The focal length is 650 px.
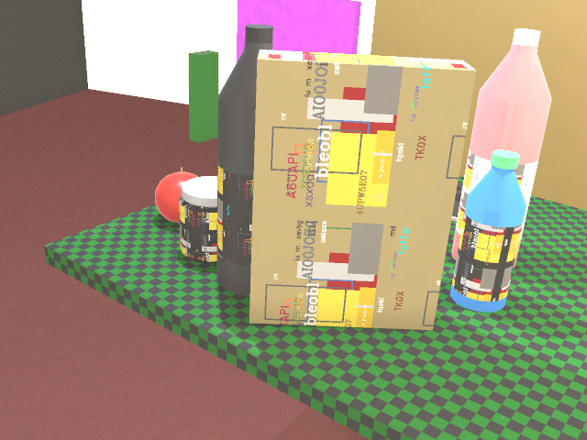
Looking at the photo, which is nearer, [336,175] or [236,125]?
[336,175]

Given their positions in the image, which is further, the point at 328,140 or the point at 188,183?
the point at 188,183

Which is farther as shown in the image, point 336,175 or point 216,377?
point 216,377

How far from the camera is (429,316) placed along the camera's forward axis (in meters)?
0.733

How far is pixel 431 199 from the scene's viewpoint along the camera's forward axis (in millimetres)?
674

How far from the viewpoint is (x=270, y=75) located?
61.9 cm

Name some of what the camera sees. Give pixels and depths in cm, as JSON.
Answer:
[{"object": "bottle", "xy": [490, 236], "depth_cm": 74.4}, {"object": "box", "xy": [354, 186], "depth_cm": 66.7}]

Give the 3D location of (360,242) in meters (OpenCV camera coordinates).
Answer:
(0.072, 0.024, 0.694)

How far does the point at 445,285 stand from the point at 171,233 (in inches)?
15.28

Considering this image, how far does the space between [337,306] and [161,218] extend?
0.366 m

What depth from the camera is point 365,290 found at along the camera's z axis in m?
0.718

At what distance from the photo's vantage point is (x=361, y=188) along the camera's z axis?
0.668m

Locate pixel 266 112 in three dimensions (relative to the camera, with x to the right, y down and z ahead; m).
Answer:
(-0.026, -0.105, 0.634)

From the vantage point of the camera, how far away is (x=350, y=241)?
2.275 ft

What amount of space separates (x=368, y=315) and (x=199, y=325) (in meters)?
0.190

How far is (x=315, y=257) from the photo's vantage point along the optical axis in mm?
701

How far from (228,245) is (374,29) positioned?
82.5 centimetres

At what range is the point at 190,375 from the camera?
202.1 centimetres
